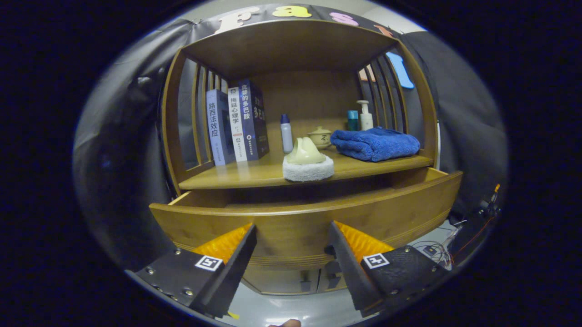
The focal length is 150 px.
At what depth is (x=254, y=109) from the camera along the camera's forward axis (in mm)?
390

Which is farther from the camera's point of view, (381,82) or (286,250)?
(381,82)

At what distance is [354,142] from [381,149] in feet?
0.222

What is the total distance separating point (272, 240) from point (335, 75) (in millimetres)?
675

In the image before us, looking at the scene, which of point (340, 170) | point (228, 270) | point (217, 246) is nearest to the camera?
point (228, 270)

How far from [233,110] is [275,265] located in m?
0.426

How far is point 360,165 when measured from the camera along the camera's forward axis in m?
0.253

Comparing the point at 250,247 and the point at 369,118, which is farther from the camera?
the point at 369,118

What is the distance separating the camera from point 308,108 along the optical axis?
1.754 feet

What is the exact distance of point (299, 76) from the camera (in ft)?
1.605

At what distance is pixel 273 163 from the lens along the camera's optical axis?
33.4 centimetres

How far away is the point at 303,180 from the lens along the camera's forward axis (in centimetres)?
19.6

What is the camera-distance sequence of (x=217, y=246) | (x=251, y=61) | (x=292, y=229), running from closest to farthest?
1. (x=217, y=246)
2. (x=292, y=229)
3. (x=251, y=61)

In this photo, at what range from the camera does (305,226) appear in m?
0.140

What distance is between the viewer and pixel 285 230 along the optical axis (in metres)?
0.141

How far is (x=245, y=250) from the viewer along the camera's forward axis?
0.318 feet

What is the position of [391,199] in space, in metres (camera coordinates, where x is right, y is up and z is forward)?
(0.107, -0.038, 0.137)

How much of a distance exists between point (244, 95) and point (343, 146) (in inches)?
12.39

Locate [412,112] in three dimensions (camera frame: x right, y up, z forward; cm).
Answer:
(67.0, 37.1, 58.5)

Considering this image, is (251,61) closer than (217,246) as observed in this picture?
No

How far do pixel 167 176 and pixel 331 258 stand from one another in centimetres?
72.3

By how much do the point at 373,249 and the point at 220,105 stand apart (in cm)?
47.3

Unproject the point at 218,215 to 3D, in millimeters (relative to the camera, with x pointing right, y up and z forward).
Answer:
(-81, -56, 137)
